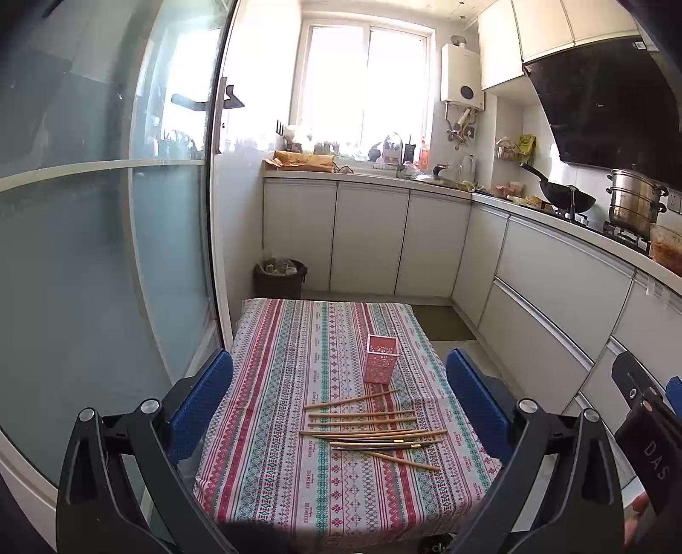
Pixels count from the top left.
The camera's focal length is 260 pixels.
What's the camera depth reading for the spot at 338,196?
Options: 1.32 m | 0.52 m | 0.83 m

1.32 m

What's the camera's distance to the spot at 337,250?
Options: 2.45 m | 0.85 m | 1.44 m

1.44 m

How far away does the spot at 446,211 sit from the point where this was shot?
Options: 1.37 m | 2.60 m | 4.92 m | 0.72 m

1.37 m

Which is the more faraway one, the spot at 353,247 or the spot at 463,362?
Options: the spot at 353,247 | the spot at 463,362

the spot at 353,247

Can you tell how far the spot at 371,182 is from the camera?
Options: 4.95 m | 1.30 m | 9.66 m | 2.53 m

1.30 m

